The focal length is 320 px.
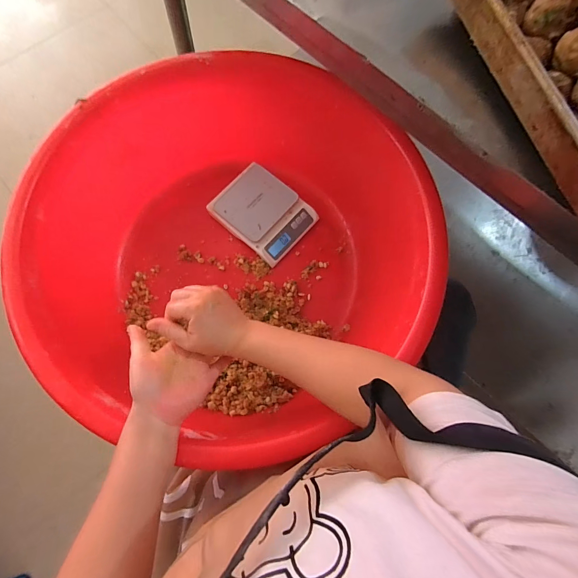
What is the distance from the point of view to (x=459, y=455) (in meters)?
0.242

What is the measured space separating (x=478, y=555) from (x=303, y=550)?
10.7 cm

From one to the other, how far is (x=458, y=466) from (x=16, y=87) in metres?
1.806

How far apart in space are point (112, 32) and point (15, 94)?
0.466 metres

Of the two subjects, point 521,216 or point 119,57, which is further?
point 119,57

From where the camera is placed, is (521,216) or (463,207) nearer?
(521,216)

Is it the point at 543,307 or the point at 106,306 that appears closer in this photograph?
the point at 106,306

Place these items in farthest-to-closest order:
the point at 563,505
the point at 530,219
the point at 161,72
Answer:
the point at 161,72
the point at 530,219
the point at 563,505

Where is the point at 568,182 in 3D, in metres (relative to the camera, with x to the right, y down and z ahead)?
(0.263, -0.101, 0.320)

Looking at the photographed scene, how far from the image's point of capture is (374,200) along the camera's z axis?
1.924ft

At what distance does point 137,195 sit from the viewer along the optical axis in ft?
2.019

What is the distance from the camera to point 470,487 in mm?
219

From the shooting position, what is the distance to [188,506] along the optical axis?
1.463 feet

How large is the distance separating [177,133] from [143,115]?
0.067 metres

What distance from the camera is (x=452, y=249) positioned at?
1.024 metres

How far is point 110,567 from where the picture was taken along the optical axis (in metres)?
0.294

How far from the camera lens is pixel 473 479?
22.2 cm

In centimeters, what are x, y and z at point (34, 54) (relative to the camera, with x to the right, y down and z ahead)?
(-101.1, -93.1, 120.1)

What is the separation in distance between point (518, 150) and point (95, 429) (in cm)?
58.6

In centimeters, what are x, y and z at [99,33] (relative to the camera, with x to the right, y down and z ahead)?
(-78.2, -105.0, 126.2)

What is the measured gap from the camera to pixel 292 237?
648 mm

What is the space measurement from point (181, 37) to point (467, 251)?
963 millimetres

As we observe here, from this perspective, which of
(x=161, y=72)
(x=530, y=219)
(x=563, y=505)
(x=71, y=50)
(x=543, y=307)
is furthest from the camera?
(x=71, y=50)
